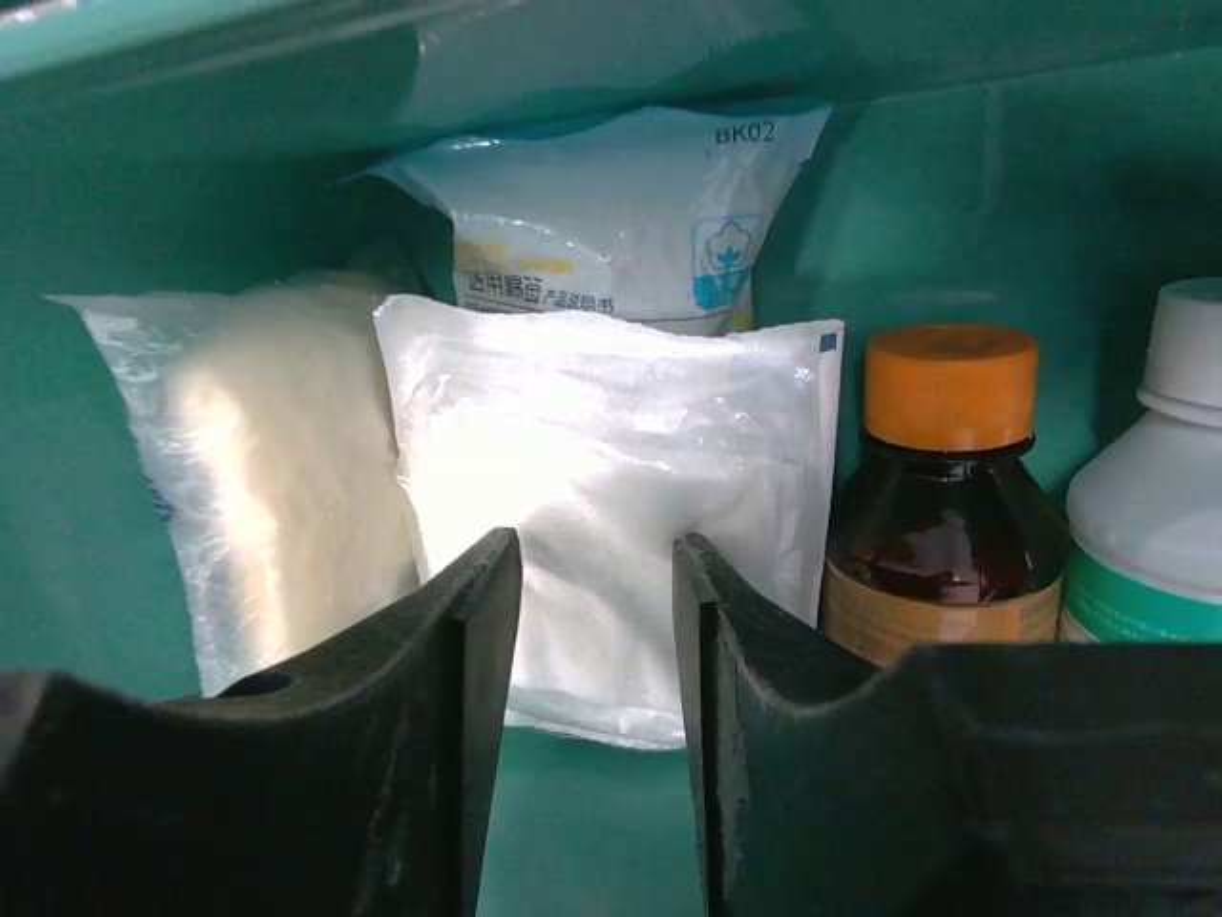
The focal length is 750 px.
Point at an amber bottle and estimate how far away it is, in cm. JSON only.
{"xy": [948, 543], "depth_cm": 13.1}
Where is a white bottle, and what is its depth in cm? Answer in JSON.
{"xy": [1142, 577], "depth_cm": 12.2}
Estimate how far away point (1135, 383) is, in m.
0.145
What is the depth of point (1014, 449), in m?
0.129
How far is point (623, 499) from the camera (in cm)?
14.1
